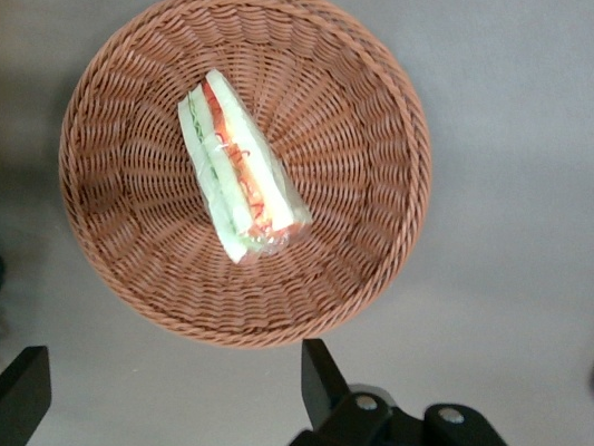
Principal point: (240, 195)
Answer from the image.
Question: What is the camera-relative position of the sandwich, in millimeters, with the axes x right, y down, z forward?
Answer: (0, -16, 289)

